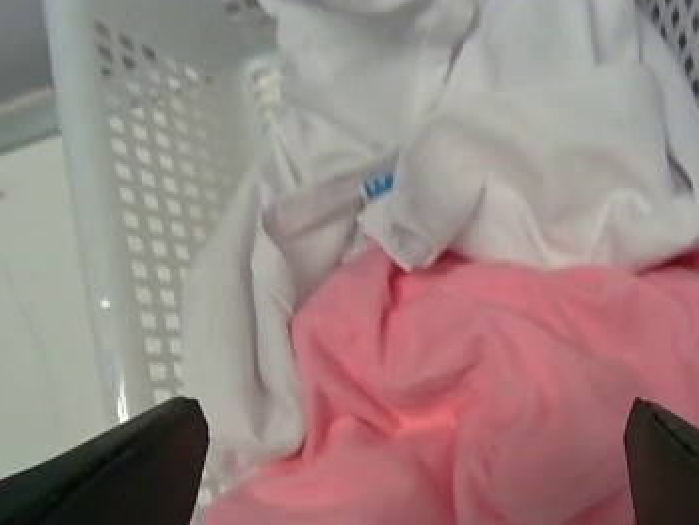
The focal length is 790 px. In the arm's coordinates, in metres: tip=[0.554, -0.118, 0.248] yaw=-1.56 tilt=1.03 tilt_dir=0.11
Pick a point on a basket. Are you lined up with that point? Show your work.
Basket: at (159, 27)
Going straight down, the gripper lands at: (489, 424)
Offset right in the picture ≈ -0.145 m
Offset up in the picture ≈ 0.171 m
Picture right, in the arm's axes = (cos(yaw), sin(yaw)) = (cos(-1.56), sin(-1.56)) = (0.011, -1.000)
Picture up, in the arm's axes = (-sin(yaw), cos(yaw)) = (1.000, 0.011)
Move = offset right × picture right + offset up × picture up = -0.145 × (0.011, -1.000) + 0.171 × (1.000, 0.011) = (0.169, 0.147) m
Goal = tip + move = (0.554, -0.118) + (0.169, 0.147) = (0.723, 0.029) m
Length of the move = √(0.169² + 0.147²) = 0.224 m
Lined up (within 0.02 m)? 0.224 ≥ 0.02, so no
